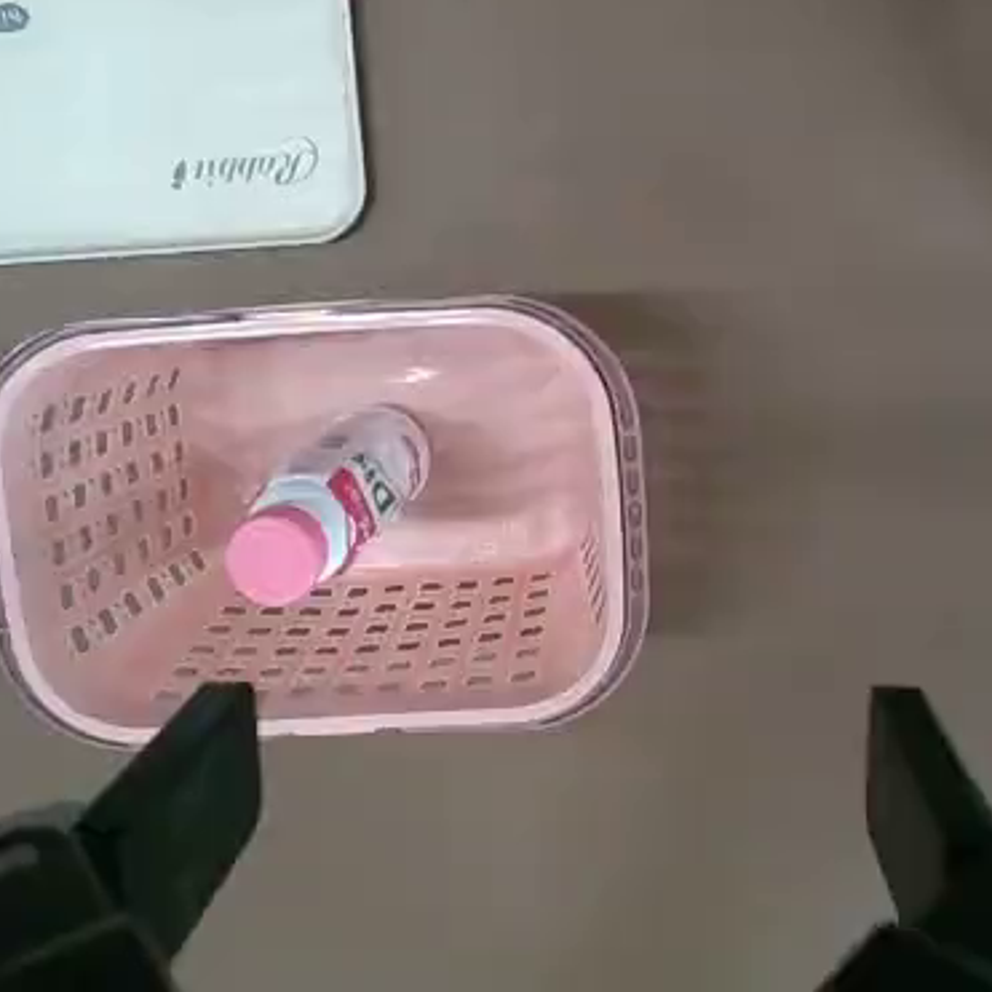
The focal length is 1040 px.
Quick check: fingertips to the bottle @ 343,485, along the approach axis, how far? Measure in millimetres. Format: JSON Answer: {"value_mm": 321}
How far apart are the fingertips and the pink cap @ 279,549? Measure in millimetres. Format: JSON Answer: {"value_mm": 309}
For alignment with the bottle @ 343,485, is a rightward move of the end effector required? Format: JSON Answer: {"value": false}
